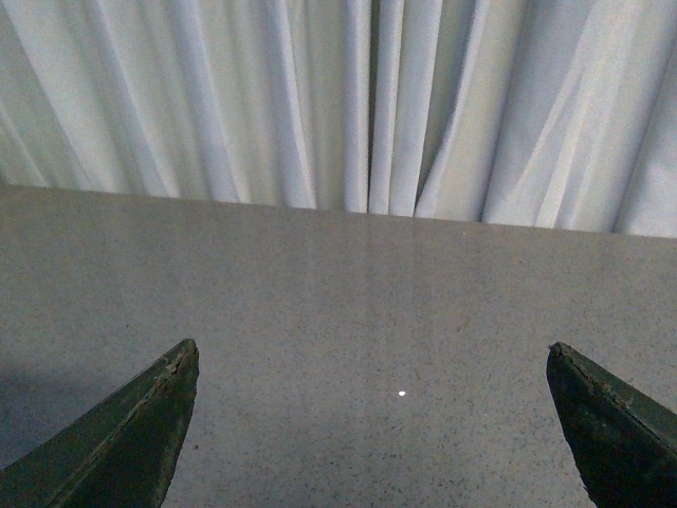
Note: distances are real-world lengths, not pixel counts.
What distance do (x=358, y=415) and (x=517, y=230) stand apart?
1.311 feet

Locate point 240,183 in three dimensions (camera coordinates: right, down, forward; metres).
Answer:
(-0.167, -0.128, 0.717)

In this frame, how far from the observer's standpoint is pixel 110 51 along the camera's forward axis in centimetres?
62.2

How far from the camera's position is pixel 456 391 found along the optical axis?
0.38 metres

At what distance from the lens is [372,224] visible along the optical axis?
65.9 cm

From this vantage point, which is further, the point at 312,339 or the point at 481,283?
the point at 481,283

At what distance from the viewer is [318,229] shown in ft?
2.16

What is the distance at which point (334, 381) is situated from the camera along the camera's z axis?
39.8 cm

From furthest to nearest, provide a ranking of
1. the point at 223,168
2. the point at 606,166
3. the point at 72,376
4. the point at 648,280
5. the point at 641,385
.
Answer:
the point at 223,168, the point at 606,166, the point at 648,280, the point at 72,376, the point at 641,385

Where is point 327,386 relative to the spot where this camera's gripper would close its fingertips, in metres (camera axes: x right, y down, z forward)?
(-0.019, 0.097, 0.293)

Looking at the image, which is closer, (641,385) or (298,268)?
(641,385)

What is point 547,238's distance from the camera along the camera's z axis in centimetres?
60.1

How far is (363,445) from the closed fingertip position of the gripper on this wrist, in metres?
0.27

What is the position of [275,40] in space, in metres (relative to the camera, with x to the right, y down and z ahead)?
(-0.084, -0.291, 0.558)

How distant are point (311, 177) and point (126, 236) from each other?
30.3cm

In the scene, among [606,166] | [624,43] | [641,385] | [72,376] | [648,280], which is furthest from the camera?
[606,166]

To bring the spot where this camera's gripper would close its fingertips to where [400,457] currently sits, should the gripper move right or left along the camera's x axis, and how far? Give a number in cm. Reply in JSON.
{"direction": "right", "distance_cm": 4.1}

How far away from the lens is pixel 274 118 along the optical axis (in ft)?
2.10

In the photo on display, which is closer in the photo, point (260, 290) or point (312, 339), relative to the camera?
point (312, 339)

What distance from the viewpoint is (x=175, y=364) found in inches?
3.40

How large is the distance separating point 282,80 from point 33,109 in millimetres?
481

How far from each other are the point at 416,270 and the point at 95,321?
39.0 centimetres

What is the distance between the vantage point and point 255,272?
0.56m

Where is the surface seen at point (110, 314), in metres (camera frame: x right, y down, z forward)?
(-0.266, 0.065, 0.489)

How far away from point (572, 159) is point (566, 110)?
2.99 inches

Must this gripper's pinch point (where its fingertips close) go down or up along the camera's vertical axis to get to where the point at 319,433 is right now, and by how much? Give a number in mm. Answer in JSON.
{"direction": "down", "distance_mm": 123}

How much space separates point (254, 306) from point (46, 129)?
571mm
